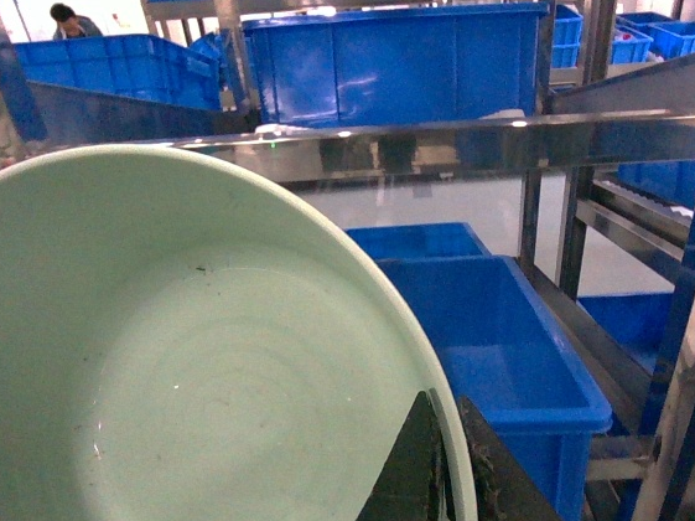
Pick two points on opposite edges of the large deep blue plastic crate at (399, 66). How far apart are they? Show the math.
Real size ~ 46.3 cm
Edges: (256, 74), (534, 59)
Size in pixels = sqrt((534 - 256)**2 + (74 - 59)**2) = 278 px
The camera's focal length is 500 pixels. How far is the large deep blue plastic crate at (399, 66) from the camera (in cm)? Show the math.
Depth = focal length * real size / size in pixels = 500 * 46.3 / 278 = 83.3 cm
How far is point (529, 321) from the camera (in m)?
0.687
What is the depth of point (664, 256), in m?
0.799
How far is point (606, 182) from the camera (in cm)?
112.0
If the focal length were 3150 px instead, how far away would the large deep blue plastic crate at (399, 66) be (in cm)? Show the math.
Depth = focal length * real size / size in pixels = 3150 * 46.3 / 278 = 524.6 cm
